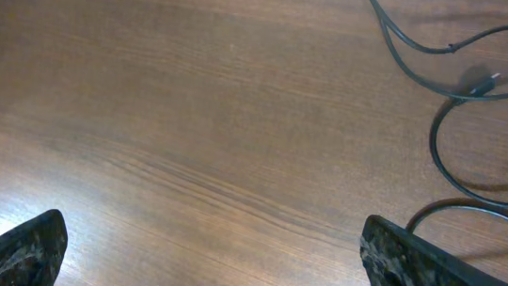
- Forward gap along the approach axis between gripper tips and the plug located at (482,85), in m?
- I'd say 0.281 meters.
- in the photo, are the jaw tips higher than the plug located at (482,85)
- No.
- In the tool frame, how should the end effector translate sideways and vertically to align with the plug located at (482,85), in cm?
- The gripper should go 31.9 centimeters right and 4.1 centimeters down.
